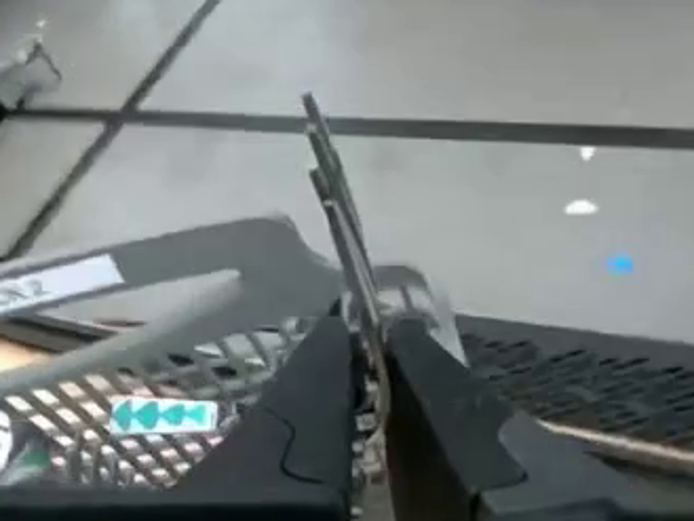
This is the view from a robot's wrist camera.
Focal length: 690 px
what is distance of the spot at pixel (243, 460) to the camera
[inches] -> About 2.5 inches.
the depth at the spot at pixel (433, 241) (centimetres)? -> About 153.0 centimetres.
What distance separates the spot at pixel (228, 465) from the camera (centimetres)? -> About 6.2 centimetres.
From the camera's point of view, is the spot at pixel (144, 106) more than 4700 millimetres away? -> No.
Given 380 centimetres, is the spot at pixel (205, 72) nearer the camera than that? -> Yes.
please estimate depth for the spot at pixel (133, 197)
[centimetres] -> About 190.7 centimetres.
